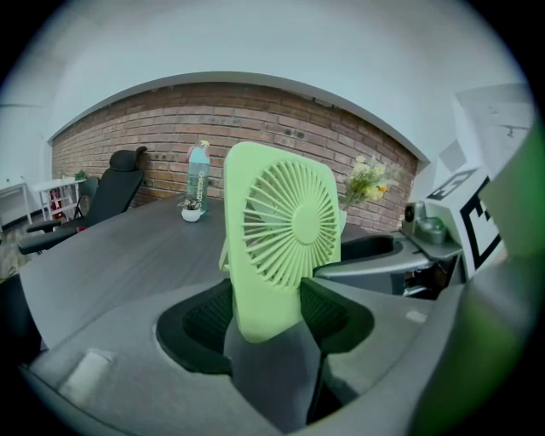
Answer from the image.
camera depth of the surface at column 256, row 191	10.2 cm
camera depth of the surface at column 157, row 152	61.6 cm
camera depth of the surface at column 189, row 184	41.2 cm
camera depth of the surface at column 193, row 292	7.0 cm
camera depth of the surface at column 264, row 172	10.5 cm
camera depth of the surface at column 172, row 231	31.6 cm
